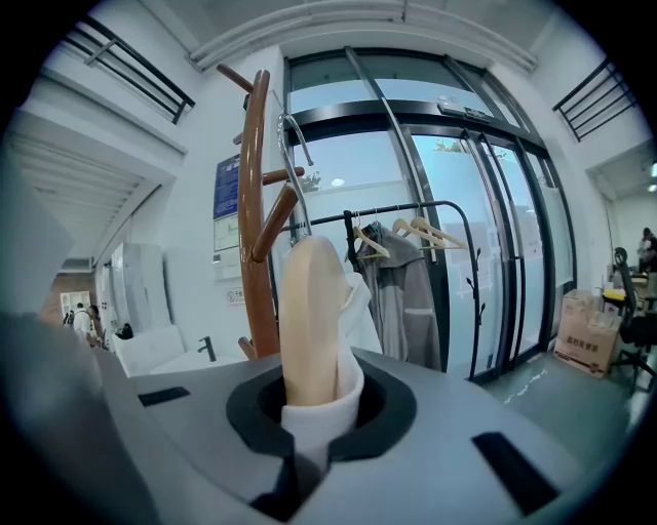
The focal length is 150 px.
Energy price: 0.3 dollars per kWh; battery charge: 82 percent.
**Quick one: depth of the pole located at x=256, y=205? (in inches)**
It's roughly 6.6 inches from the lens.

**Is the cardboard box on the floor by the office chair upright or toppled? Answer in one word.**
Upright

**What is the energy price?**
The energy price is 0.3 dollars per kWh.

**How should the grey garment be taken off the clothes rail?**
Lift it off by its hanger.

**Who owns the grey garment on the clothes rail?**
Can't tell from the photo.

